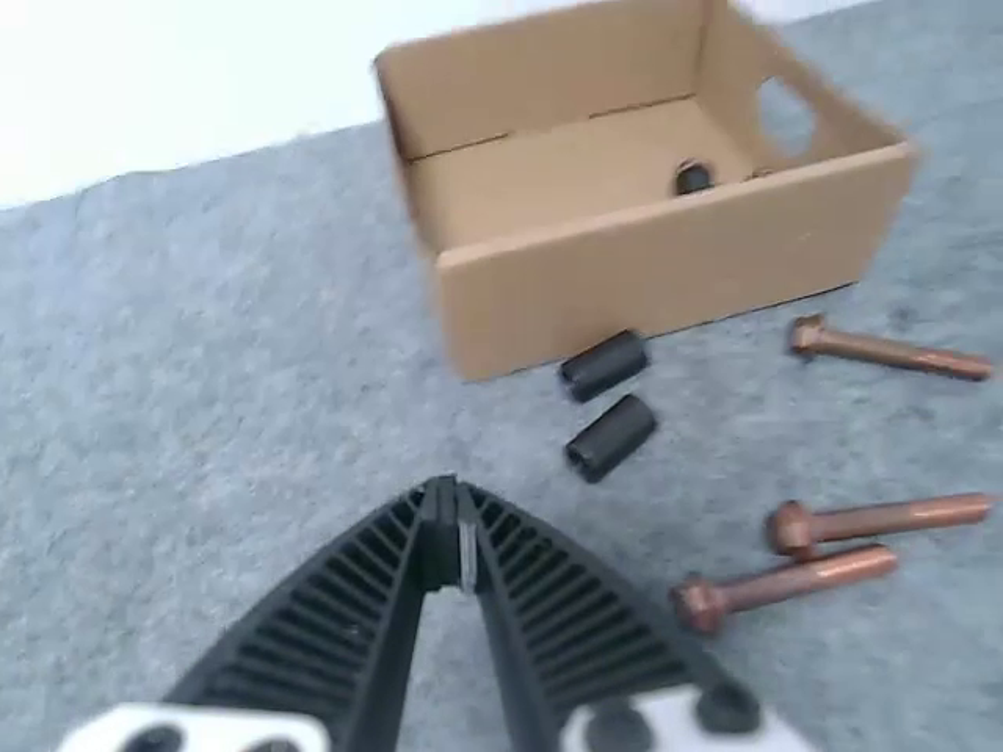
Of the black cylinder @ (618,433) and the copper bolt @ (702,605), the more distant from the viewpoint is the black cylinder.
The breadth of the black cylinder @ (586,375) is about 0.7 inches.
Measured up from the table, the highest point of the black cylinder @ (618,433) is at 0.6 inches.
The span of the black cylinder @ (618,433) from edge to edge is 0.7 inches.
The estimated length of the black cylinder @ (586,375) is 1.4 inches.
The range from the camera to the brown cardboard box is 15.4 inches.
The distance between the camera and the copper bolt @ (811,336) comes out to 11.2 inches.
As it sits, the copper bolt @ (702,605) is 0.6 inches tall.
